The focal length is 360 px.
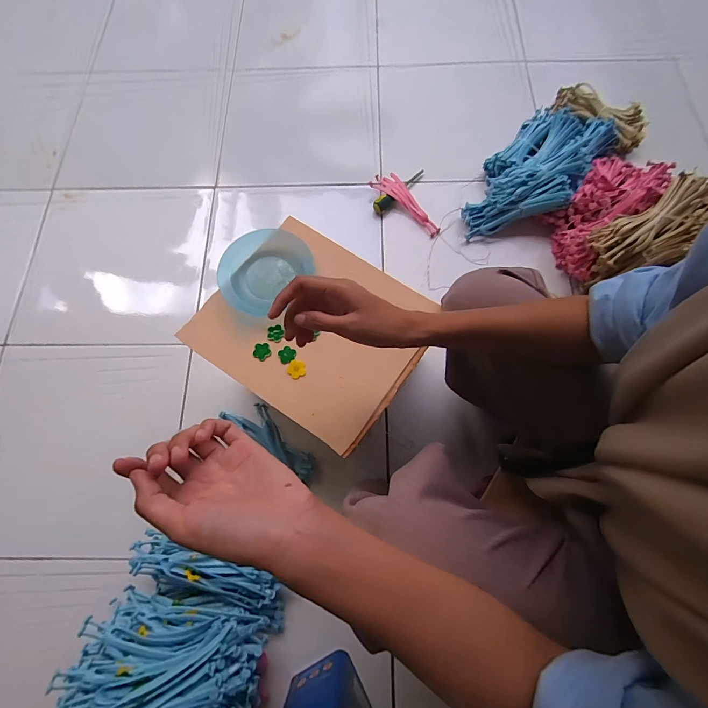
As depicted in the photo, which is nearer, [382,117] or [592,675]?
[592,675]

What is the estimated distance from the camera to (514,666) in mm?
239

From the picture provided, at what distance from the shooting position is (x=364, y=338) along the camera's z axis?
1.050ft

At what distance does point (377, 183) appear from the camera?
80.7 cm

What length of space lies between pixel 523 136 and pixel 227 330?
0.780 m

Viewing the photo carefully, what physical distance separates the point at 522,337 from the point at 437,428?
1.269 ft

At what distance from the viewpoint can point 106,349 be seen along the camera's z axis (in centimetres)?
74.7

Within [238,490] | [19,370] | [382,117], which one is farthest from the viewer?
[382,117]

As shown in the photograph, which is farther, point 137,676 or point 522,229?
point 522,229

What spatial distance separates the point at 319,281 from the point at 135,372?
0.602 meters

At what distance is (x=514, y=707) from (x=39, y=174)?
1.260 m

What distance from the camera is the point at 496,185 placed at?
749 mm

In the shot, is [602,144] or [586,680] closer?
[586,680]

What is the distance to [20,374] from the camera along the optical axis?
74.0cm

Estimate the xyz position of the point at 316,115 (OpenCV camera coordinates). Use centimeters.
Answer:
(-12.4, -78.0, 117.8)

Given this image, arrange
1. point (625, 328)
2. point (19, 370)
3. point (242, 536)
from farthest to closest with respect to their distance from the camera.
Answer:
point (19, 370), point (625, 328), point (242, 536)

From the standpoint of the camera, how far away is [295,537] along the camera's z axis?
0.687 feet

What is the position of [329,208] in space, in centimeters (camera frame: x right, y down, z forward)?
(-5.9, -35.3, 87.5)

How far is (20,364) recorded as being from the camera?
74.3 centimetres

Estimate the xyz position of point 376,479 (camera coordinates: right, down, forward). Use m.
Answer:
(0.041, 0.228, 0.655)

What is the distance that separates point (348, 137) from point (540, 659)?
1422 mm

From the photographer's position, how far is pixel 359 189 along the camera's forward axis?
0.825 m

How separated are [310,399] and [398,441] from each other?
0.930 ft
